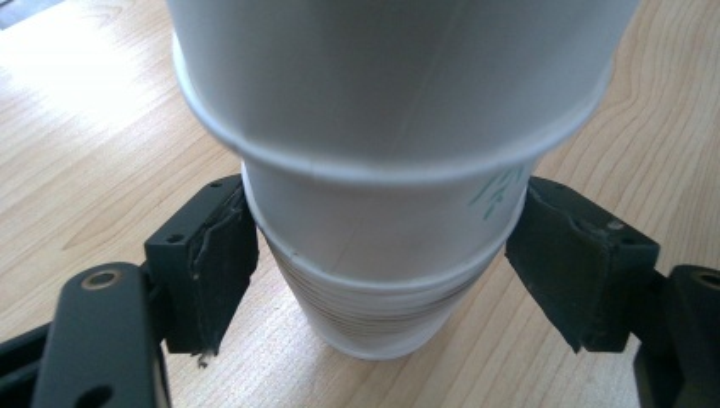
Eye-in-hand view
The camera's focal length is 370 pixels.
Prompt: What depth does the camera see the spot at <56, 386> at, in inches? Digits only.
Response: 1.9

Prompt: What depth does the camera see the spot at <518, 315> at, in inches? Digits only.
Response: 6.6

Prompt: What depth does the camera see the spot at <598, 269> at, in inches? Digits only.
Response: 2.8

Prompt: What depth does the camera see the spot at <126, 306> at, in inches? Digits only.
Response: 2.4

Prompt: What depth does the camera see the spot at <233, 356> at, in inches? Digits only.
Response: 6.4

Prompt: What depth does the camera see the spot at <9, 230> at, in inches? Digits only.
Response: 7.7

